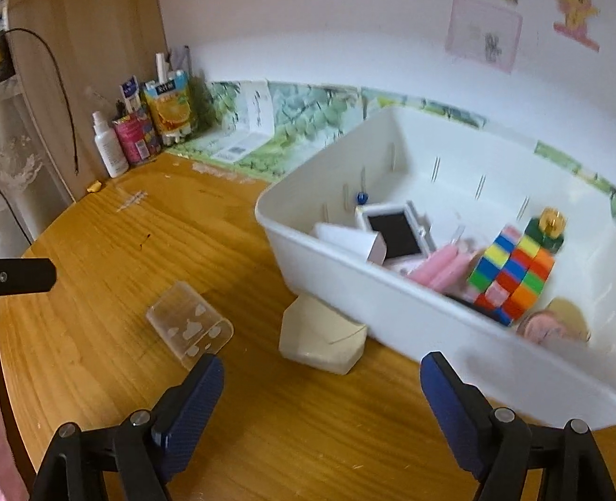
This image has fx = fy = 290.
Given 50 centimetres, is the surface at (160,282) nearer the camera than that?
yes
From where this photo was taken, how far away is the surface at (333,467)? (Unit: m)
approximately 0.148 metres
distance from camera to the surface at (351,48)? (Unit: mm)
approximately 286 millimetres
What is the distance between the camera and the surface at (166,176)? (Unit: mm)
approximately 414 millimetres
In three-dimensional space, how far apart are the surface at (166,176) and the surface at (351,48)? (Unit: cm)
approximately 32.7 centimetres
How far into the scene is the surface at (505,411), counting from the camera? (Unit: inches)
approximately 2.4 inches
